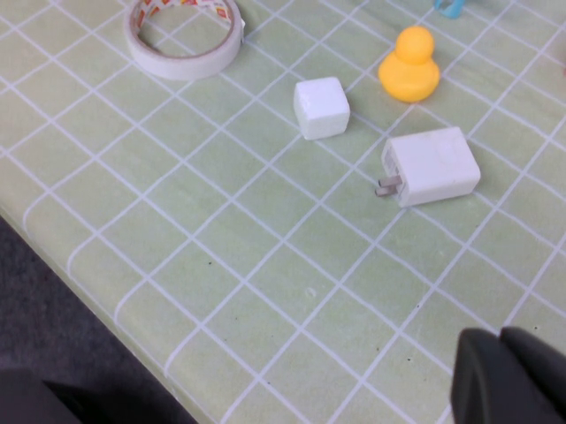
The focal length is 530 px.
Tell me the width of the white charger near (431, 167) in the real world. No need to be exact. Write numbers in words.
Six centimetres
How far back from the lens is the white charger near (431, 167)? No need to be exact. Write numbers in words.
Thirty-seven centimetres
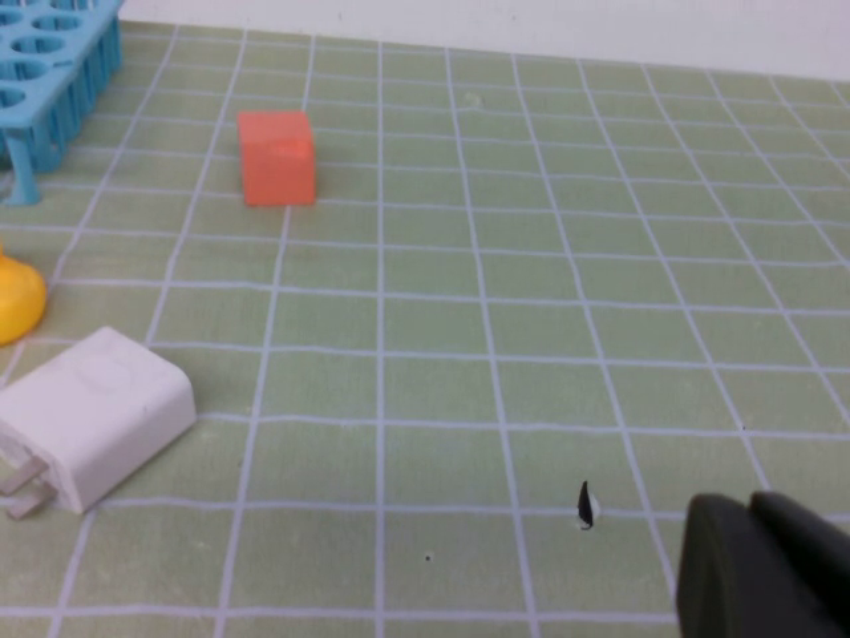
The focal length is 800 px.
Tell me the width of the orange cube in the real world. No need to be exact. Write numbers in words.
Four centimetres
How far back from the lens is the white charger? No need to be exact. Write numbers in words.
Twenty-seven centimetres
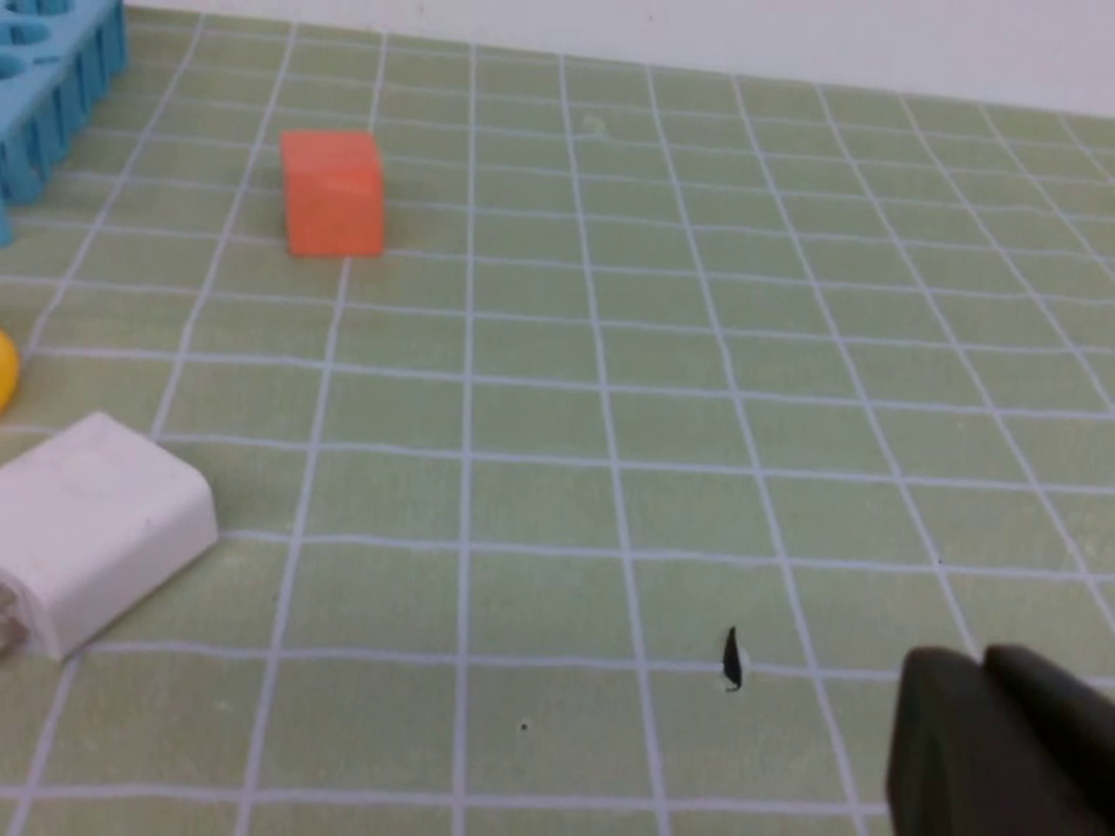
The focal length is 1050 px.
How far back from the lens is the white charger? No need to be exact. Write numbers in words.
Twenty-seven centimetres
